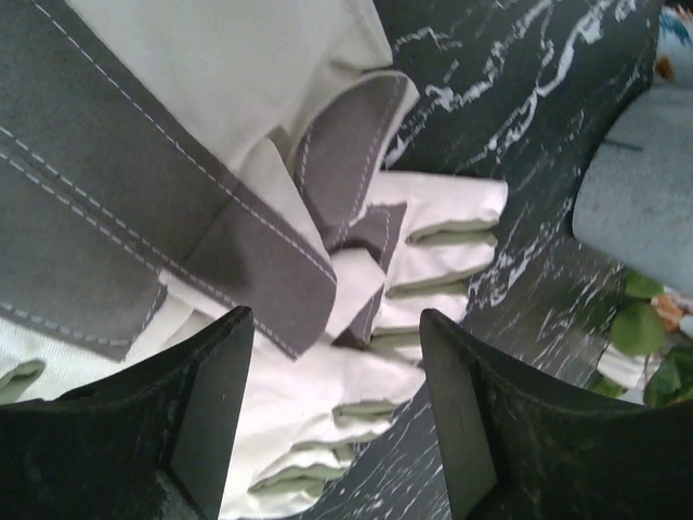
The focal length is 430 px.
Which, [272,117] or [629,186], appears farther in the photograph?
[629,186]

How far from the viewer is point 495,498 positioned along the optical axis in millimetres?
79

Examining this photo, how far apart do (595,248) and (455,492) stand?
1.131 ft

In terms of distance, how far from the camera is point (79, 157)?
117 mm

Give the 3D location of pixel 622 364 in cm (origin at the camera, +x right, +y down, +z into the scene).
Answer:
(45.0, 15.9, 66.5)

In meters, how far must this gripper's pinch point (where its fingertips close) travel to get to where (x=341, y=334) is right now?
0.086

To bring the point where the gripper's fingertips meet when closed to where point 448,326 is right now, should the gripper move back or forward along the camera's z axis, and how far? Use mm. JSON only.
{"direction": "back", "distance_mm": 27}

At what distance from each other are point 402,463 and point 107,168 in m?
0.376

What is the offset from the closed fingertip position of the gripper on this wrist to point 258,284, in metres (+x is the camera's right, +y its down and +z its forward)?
(-0.029, -0.011, 0.009)

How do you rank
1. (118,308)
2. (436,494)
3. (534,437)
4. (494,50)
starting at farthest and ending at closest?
(436,494) → (494,50) → (118,308) → (534,437)

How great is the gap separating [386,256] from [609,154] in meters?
0.225

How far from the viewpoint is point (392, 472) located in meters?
0.398

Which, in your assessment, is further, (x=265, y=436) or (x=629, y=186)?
(x=629, y=186)

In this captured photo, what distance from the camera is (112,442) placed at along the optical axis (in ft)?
0.193

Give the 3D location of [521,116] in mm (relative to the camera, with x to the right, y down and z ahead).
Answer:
(111, -90, 257)

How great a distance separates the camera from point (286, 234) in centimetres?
15.5

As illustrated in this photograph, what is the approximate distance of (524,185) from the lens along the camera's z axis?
297 mm

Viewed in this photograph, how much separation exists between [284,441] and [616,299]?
0.542 m

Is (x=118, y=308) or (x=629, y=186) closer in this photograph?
(x=118, y=308)

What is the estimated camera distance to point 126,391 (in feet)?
0.246

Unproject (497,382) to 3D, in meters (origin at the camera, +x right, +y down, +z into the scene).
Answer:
(0.031, 0.023, 0.081)

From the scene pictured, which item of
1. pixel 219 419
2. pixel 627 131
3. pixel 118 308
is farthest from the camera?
pixel 627 131

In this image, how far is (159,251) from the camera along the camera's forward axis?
0.136 m

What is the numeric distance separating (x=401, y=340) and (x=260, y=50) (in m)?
0.189

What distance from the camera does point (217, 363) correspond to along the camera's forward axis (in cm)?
10.7

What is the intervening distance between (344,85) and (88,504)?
0.147m

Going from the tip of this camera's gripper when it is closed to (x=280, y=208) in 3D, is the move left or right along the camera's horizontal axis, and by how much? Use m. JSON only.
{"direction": "left", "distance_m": 0.020}
